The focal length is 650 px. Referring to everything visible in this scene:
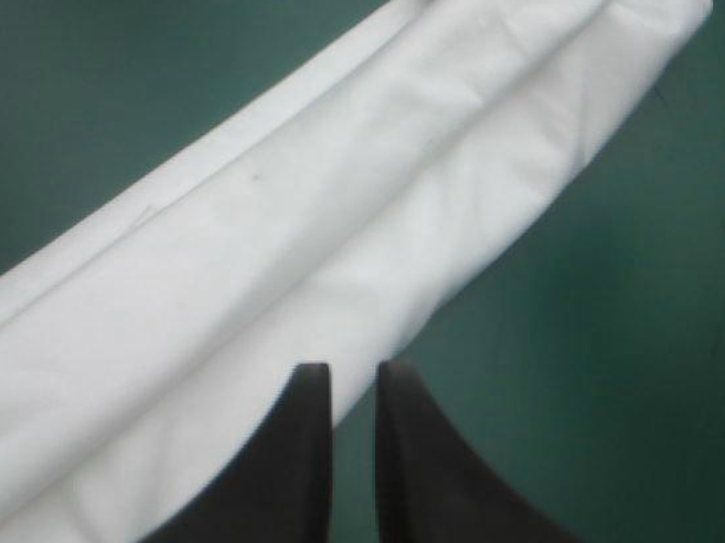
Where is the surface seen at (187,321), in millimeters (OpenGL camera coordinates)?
(-70, -20, -262)

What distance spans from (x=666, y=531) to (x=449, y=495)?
0.262 m

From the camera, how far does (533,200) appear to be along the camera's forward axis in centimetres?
31.9

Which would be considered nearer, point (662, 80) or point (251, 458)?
point (251, 458)

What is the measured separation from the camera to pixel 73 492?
0.243 m

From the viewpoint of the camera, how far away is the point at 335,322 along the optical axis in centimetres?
28.3

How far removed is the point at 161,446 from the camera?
25.3 centimetres

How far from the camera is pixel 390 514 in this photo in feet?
0.326

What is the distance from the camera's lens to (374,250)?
29.8 centimetres

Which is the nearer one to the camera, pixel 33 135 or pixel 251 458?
pixel 251 458

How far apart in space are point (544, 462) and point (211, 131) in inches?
8.28

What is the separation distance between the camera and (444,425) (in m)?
0.094

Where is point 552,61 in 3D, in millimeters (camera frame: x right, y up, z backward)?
(98, 109, -336)

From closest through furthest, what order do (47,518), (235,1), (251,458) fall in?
(251,458) < (47,518) < (235,1)

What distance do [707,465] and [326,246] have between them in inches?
7.81

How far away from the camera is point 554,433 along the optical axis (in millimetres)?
296

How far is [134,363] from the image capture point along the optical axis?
0.842ft

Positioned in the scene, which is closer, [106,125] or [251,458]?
[251,458]

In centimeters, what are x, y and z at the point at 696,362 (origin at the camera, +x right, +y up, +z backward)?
(16.0, -4.3, -32.3)

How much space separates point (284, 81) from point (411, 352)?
5.74 inches

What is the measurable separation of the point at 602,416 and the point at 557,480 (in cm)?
3.7

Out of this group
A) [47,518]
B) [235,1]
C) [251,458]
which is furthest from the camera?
[235,1]

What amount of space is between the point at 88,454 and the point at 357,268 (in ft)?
0.426
